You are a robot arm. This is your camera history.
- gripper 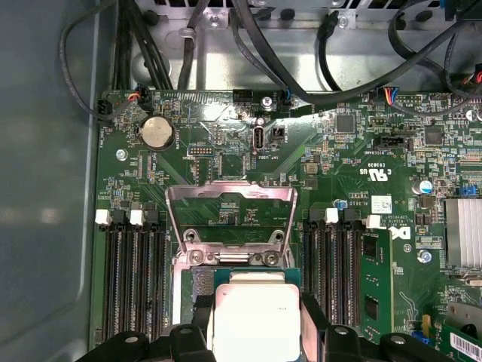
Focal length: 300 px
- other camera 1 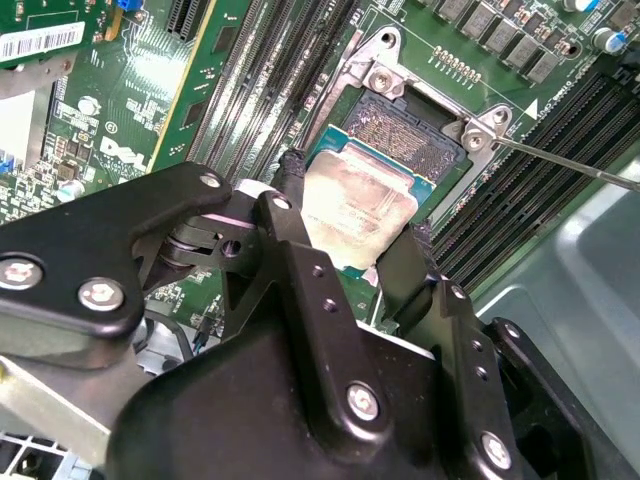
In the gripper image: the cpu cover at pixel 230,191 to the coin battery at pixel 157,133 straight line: 60 millimeters
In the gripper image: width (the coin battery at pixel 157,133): 20 millimeters
